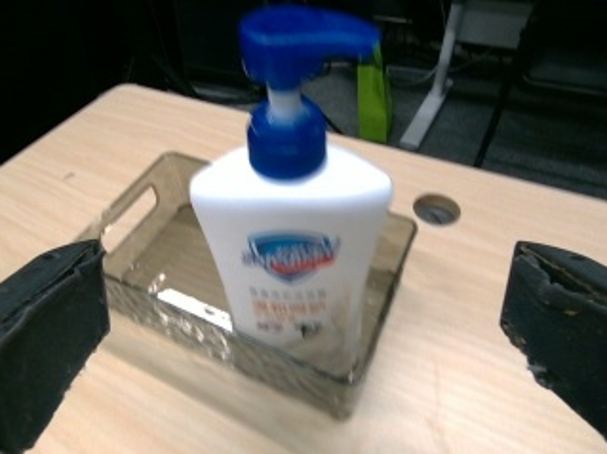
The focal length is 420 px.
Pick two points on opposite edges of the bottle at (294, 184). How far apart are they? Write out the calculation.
Physical span ≈ 9.1 cm
Opposite edges: (207, 165), (386, 204)
Apparent span = √((386 − 207)² + (204 − 165)²) = 183 px
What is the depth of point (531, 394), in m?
0.315
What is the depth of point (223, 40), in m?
1.664
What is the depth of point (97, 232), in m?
0.378
